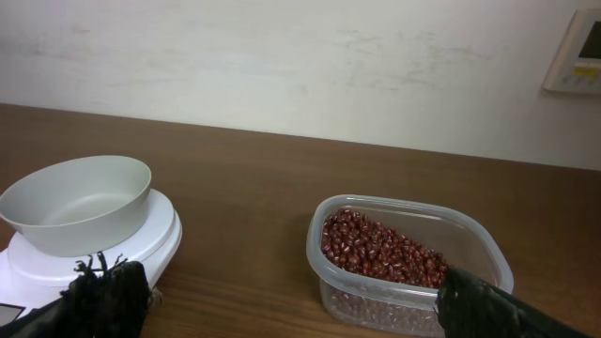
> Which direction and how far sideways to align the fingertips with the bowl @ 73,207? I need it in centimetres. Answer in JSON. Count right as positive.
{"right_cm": -24.1}
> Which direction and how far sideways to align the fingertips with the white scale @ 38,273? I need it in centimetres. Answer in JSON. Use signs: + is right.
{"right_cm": -21.8}
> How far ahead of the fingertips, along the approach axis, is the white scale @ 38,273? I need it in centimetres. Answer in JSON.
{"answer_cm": 12.0}
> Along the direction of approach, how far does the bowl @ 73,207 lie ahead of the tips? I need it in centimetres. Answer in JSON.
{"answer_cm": 20.3}
